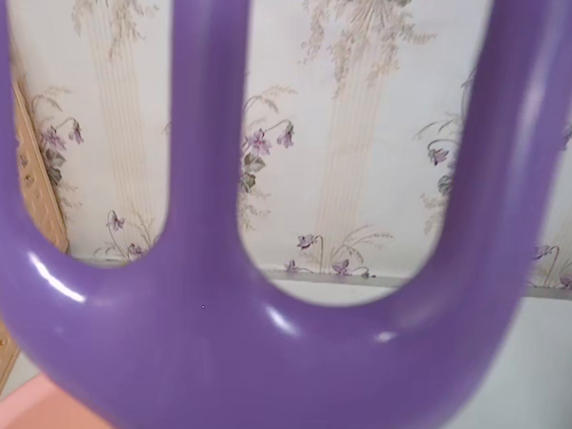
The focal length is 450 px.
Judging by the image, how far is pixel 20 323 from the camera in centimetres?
6.1

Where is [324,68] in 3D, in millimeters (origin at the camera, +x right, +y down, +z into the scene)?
(27, -113, 414)

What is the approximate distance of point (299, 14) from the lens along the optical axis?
0.389 metres

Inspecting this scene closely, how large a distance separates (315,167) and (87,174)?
0.238 metres

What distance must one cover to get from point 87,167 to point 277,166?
0.656ft

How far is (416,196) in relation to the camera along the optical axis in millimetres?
489

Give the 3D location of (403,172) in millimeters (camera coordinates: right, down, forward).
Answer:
(104, -34, 473)

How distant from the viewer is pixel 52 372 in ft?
0.201

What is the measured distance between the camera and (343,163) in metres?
0.465

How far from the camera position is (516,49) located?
64 millimetres

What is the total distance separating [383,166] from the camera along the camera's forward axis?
46.9 centimetres

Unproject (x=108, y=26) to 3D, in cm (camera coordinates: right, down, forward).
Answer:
(-15.5, -15.1, 38.0)

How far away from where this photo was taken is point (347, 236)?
1.675 feet

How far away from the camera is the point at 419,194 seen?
1.601 feet

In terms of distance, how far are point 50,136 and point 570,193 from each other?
0.504 meters

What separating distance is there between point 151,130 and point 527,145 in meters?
0.408

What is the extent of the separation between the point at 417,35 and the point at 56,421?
0.371 m

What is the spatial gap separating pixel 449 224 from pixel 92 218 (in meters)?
0.484
